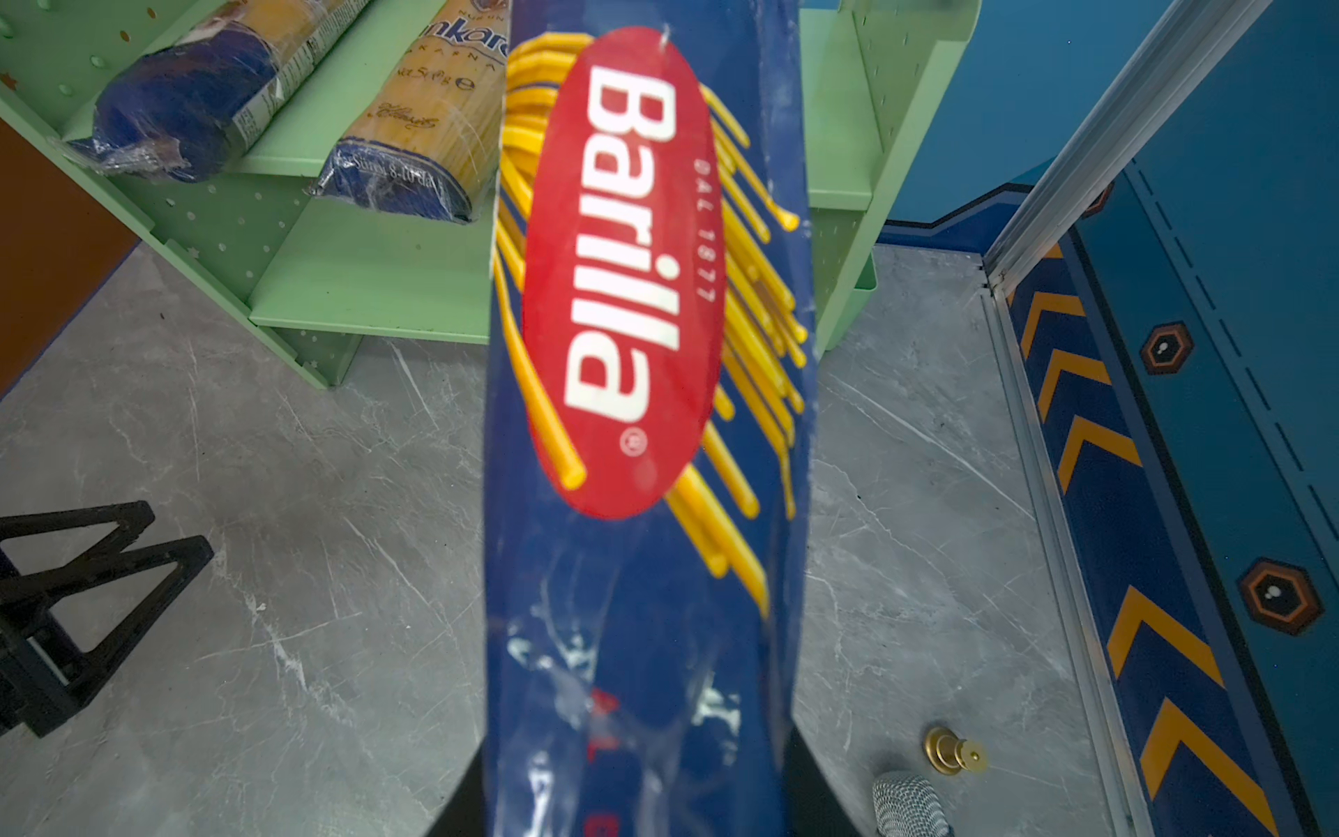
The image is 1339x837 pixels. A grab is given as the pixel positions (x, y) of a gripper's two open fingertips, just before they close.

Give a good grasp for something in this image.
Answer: [[946, 720], [952, 783]]

